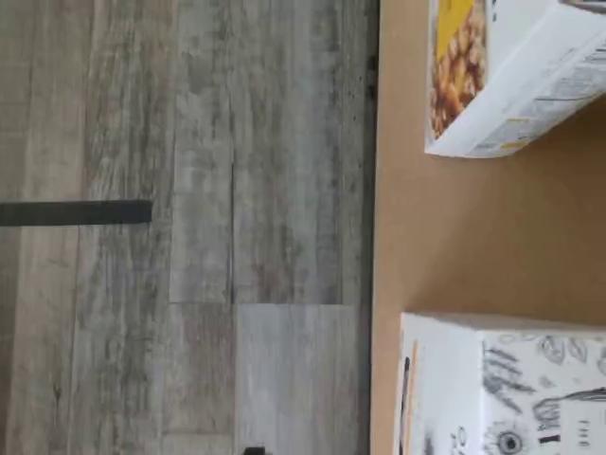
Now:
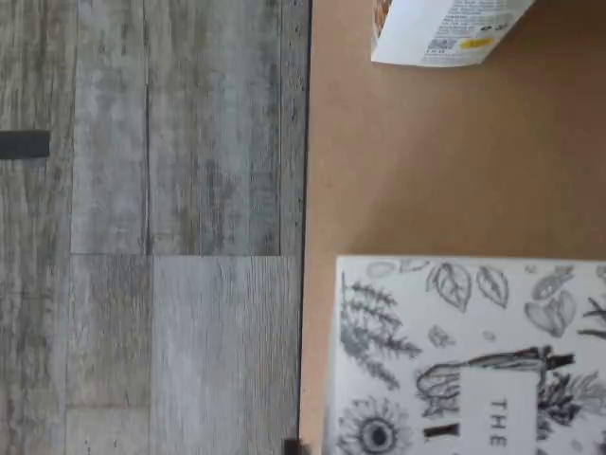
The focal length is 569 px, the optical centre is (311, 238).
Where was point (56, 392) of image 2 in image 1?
[154, 421]
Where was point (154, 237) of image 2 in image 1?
[237, 288]
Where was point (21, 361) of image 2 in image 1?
[125, 394]
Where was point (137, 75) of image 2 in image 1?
[224, 155]
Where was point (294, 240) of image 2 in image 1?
[353, 291]
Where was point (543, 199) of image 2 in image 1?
[565, 262]
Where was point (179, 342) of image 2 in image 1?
[258, 378]
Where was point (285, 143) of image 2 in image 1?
[345, 211]
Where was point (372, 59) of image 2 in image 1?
[426, 151]
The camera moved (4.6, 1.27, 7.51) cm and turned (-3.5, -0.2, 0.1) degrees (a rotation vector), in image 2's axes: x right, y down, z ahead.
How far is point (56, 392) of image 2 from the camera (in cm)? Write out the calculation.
In image 1: (154, 421)
Lens distortion: small
Without the rotation = (154, 421) rotated by (3.5, 0.2, -0.1) degrees = (159, 383)
Shift in x = 159 - 56 = 103 px
Pixels from centre = 159 - 311 = -152 px
Depth = (focal length * move right - pixels from centre * move ahead) / shift = (569 * 4.6 - (-152) * 7.51) / 103 = (2617.4 - (-1141.52)) / 103 = 3758.92 / 103 = 36.5 cm
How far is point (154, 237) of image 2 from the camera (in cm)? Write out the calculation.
In image 1: (237, 288)
Lens distortion: small
Without the rotation = (237, 288) rotated by (3.5, 0.2, -0.1) degrees = (239, 253)
Shift in x = 239 - 154 = 85 px
Pixels from centre = 239 - 311 = -72 px
Depth = (focal length * move right - pixels from centre * move ahead) / shift = (569 * 4.6 - (-72) * 7.51) / 85 = (2617.4 - (-540.72)) / 85 = 3158.12 / 85 = 37.2 cm
